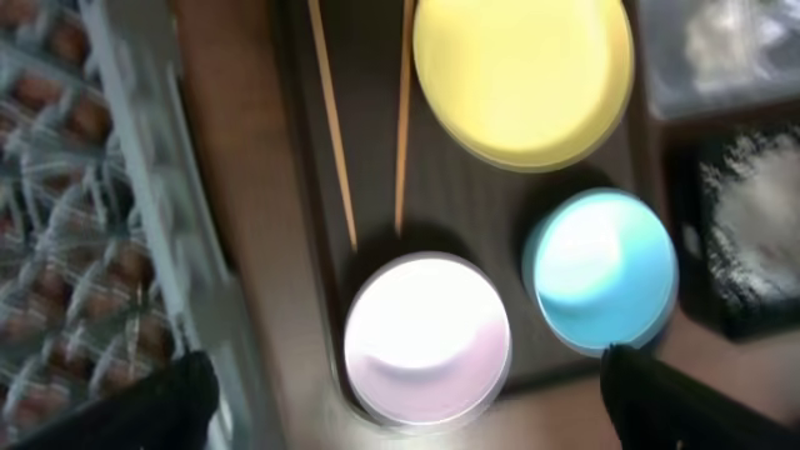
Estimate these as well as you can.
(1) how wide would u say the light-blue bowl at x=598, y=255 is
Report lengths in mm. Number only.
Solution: 115
